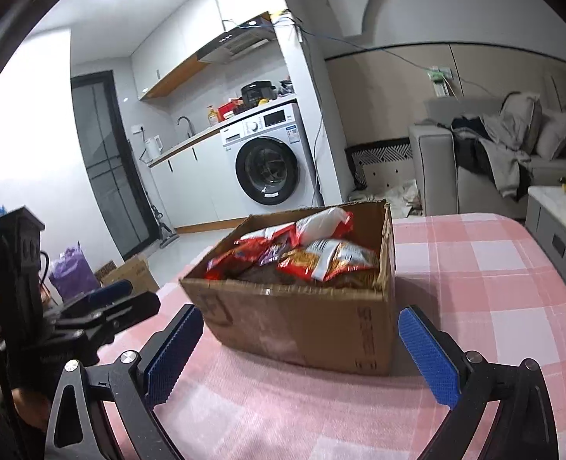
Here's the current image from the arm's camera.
Q1. Depth-wise, which is further back, the spot at (327, 424) or the spot at (184, 196)?
A1. The spot at (184, 196)

Q2. Need the farther of the spot at (160, 383) and the spot at (331, 296) from the camera.
A2. The spot at (331, 296)

Q3. quick q: the spot at (175, 121) farther from cam than the spot at (383, 341)?
A3. Yes

